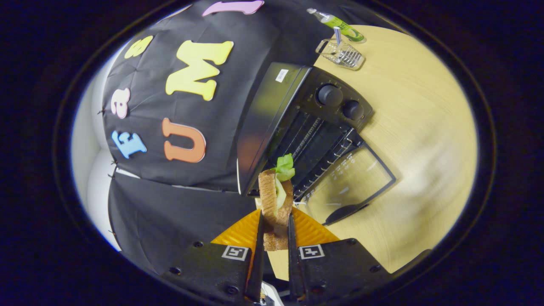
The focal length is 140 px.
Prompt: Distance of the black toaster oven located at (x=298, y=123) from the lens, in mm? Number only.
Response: 211

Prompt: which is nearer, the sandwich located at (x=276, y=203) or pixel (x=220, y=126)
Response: sandwich located at (x=276, y=203)

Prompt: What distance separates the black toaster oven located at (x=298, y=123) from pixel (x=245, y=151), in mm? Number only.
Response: 166

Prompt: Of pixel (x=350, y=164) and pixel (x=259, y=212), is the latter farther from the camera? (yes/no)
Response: no

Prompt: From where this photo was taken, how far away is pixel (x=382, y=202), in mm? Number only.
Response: 200

